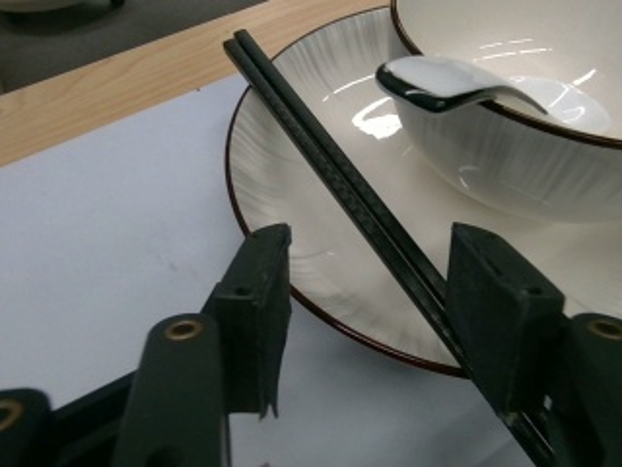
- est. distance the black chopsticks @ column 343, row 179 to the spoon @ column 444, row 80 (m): 0.051
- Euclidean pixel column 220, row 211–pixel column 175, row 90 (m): 0.121
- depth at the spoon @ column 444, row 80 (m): 0.081
